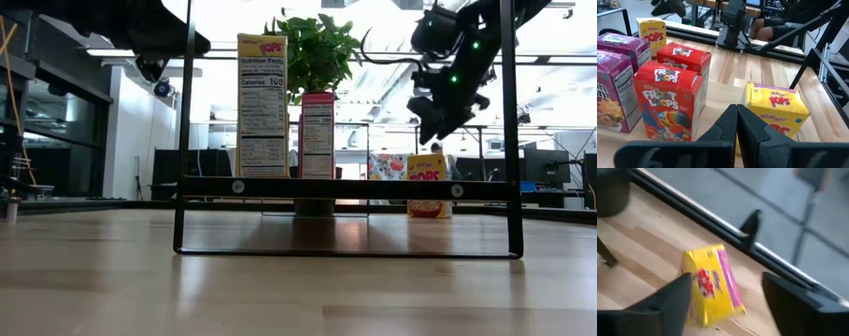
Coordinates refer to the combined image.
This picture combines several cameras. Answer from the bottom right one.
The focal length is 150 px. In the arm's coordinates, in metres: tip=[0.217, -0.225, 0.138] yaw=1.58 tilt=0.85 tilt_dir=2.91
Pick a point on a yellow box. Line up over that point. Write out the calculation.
Yellow box: pixel (711, 284)
Where the gripper would land: (719, 287)
Gap right in the picture ~ -0.007 m
Gap up in the picture ~ 0.002 m
Picture right, in the arm's axes = (cos(yaw), sin(yaw)) = (cos(1.58), sin(1.58)) = (-0.009, 1.000)
Picture up, in the arm's axes = (-sin(yaw), cos(yaw)) = (-1.000, -0.009)
Move = gap right * picture right + gap up * picture up = -0.007 * (-0.009, 1.000) + 0.002 * (-1.000, -0.009) = (-0.002, -0.007) m
New position = tip + move = (0.217, -0.225) + (-0.002, -0.007) = (0.215, -0.232) m
Length of the move = sqrt((-0.002)**2 + (-0.007)**2) = 0.007 m
Lined up to begin with (within 0.02 m)? 0.007 < 0.02, so yes
